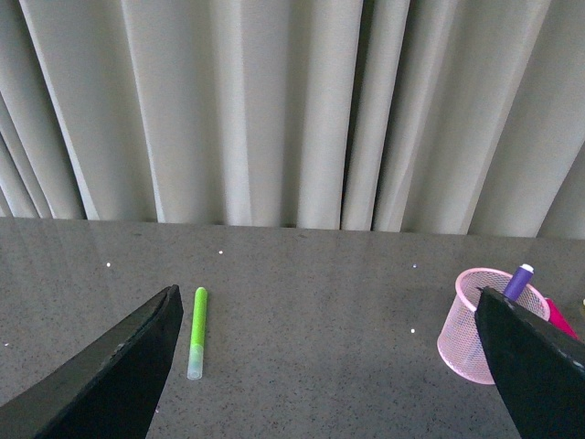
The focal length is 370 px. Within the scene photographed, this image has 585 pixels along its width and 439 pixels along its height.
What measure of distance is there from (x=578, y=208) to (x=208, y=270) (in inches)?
26.66

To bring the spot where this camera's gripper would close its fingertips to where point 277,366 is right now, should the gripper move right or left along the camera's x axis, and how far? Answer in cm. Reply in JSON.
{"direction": "left", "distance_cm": 2.6}

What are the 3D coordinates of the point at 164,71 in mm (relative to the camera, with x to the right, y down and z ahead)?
(-184, -220, 520)

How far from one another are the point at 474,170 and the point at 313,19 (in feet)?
1.141

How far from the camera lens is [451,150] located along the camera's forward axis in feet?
2.008

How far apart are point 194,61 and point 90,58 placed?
147 mm

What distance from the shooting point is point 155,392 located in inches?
3.40

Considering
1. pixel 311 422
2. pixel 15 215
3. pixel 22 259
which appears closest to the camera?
pixel 311 422

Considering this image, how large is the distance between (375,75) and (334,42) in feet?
0.247

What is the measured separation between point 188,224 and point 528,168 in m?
0.605

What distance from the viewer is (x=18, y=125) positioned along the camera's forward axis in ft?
1.788

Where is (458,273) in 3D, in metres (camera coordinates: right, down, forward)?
(0.264, 0.078, 0.576)

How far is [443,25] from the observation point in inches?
18.54

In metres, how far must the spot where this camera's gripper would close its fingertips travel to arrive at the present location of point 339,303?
0.415

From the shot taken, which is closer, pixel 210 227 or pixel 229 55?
pixel 229 55

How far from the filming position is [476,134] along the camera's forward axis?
1.884 feet

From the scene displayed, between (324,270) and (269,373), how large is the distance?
0.204 meters

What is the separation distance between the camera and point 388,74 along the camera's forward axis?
51.3 centimetres

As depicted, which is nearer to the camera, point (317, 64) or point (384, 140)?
point (317, 64)

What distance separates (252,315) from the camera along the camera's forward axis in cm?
47.4

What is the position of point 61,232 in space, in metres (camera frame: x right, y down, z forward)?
(-0.395, 0.013, 0.619)

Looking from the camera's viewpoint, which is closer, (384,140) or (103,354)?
(103,354)

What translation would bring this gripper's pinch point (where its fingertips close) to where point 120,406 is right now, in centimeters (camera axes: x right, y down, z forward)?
(-4.3, 1.5, -3.0)

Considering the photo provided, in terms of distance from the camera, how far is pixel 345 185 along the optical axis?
63.9 cm

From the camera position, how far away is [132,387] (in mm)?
75

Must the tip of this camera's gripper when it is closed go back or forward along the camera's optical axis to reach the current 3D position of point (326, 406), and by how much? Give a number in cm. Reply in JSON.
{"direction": "forward", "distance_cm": 27.1}

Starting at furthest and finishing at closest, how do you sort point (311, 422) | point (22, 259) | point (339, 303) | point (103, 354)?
1. point (22, 259)
2. point (339, 303)
3. point (311, 422)
4. point (103, 354)
